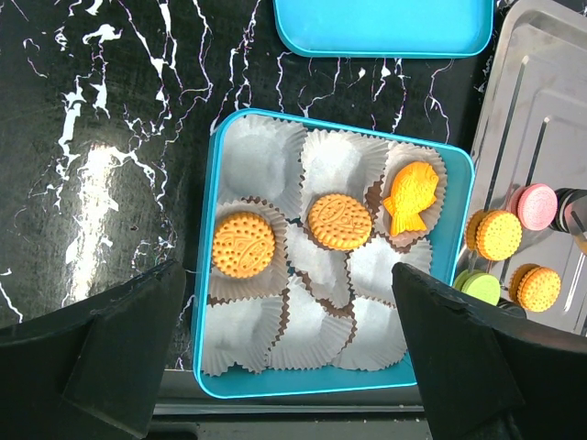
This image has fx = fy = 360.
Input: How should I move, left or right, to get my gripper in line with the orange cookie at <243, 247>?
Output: Left.
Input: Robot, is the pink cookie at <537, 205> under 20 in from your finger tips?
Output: yes
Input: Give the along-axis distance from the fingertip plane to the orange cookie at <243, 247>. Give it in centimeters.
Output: It's 7.3 cm.
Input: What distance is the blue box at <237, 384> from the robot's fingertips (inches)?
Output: Distance is 5.4 in.
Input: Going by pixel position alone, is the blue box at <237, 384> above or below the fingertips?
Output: In the picture, the blue box at <237, 384> is below the fingertips.
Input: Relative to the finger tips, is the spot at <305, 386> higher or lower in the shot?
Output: The spot at <305, 386> is lower in the shot.
